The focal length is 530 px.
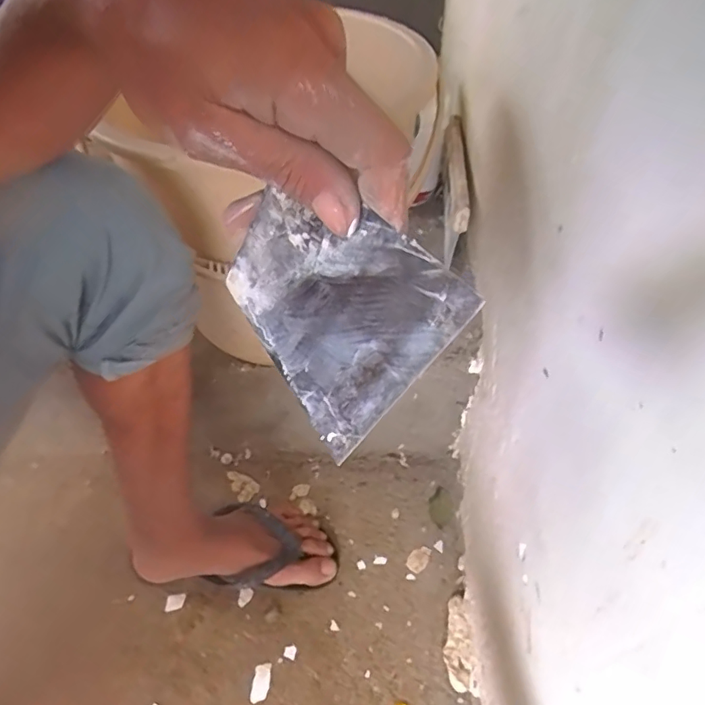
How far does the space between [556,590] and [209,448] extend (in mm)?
495

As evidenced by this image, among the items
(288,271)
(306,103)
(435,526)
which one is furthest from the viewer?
(435,526)

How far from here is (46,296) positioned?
321 mm

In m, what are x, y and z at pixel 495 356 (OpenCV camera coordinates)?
(0.142, 0.004, 0.527)

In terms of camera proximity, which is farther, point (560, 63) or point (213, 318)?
point (213, 318)

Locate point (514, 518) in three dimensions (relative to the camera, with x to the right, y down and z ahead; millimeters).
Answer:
(140, 144, 461)

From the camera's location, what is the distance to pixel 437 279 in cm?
17.5

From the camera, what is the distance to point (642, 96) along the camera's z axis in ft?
0.987

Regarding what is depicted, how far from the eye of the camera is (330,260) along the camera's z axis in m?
0.203

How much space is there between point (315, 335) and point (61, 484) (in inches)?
25.31

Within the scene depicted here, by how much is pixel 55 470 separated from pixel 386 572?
460 mm

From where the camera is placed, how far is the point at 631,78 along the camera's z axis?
0.960ft

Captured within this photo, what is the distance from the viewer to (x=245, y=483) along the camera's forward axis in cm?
70.4

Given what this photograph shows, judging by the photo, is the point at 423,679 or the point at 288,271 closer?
the point at 288,271

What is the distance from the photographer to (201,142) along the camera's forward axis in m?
0.177

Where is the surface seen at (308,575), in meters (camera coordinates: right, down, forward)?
(-0.050, 0.256, 0.611)

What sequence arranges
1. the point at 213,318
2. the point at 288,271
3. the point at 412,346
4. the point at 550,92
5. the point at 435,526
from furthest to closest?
the point at 435,526 > the point at 213,318 > the point at 550,92 > the point at 288,271 > the point at 412,346

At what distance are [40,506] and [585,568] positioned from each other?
66.4 centimetres

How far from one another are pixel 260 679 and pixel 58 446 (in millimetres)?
407

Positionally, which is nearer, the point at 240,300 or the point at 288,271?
the point at 288,271

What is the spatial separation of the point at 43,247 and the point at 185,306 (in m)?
0.097

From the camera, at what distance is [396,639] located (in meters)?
0.590

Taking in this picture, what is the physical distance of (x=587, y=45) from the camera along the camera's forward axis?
0.335m
